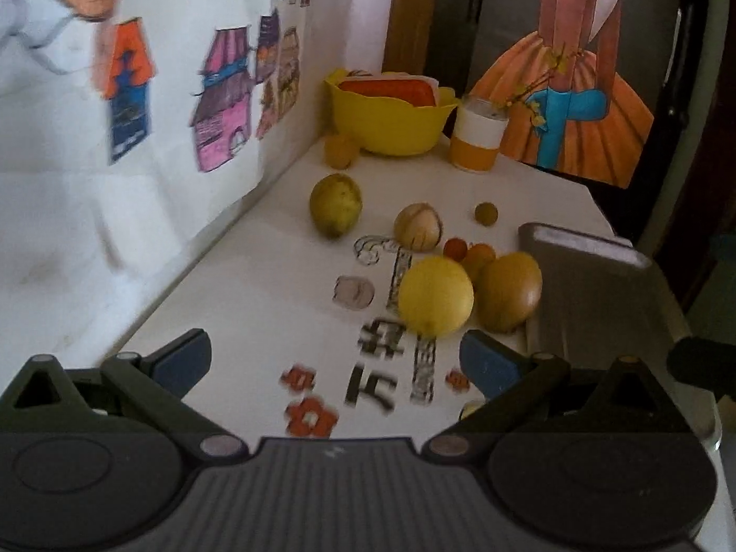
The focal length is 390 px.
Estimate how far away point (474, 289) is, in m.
0.308
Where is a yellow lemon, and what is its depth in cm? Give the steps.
Position in the image: (435, 297)
Edge pixels: (412, 262), (454, 331)
Span in pixels = sqrt((454 - 412)**2 + (331 - 262)**2) = 81 px
Actual span ~ 6.0 cm
Distance = focal length * actual span / span in pixels = 390 * 6.0 / 81 = 28.9 cm
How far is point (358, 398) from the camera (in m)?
0.231
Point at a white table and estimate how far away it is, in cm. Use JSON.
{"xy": [247, 293], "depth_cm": 29.8}
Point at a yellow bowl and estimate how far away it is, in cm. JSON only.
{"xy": [392, 120], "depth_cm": 50.7}
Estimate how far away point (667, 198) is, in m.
0.871
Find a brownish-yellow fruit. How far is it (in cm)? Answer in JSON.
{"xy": [510, 292], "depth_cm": 27.7}
